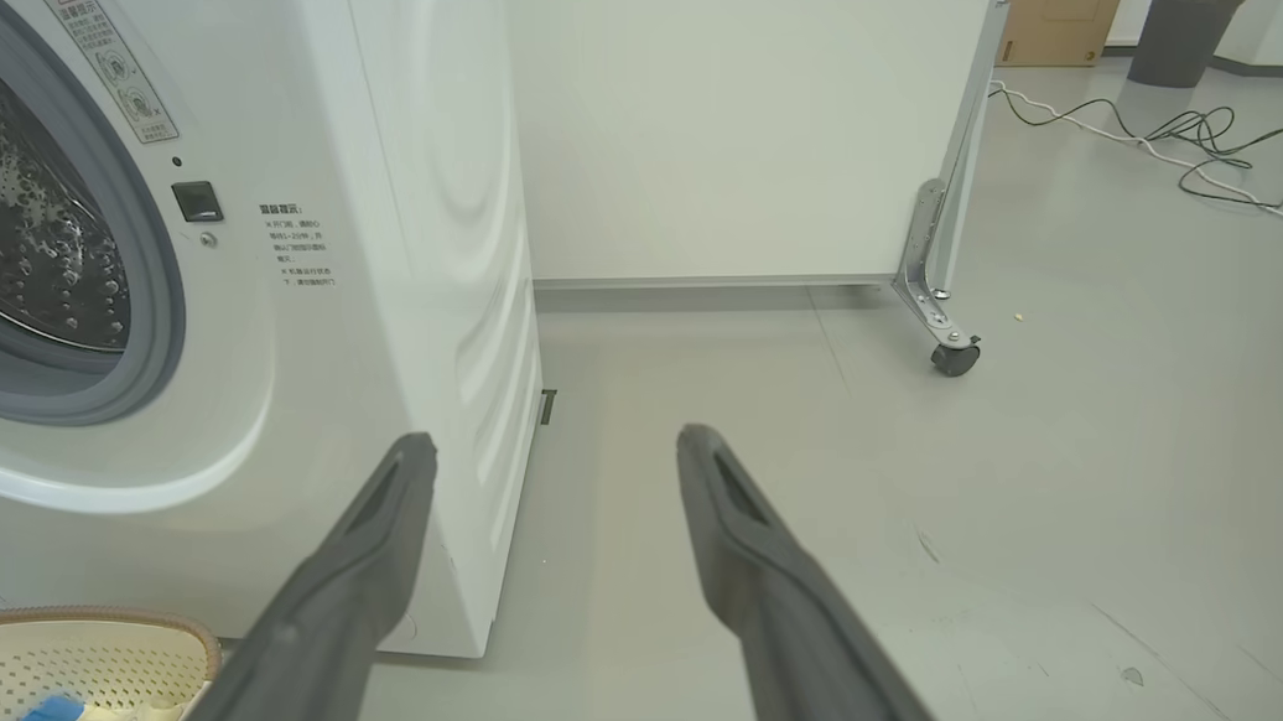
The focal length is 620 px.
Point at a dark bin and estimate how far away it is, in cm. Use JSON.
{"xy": [1187, 29], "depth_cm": 190.5}
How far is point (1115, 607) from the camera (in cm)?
58.3
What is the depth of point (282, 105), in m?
0.278
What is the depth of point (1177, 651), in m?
0.541
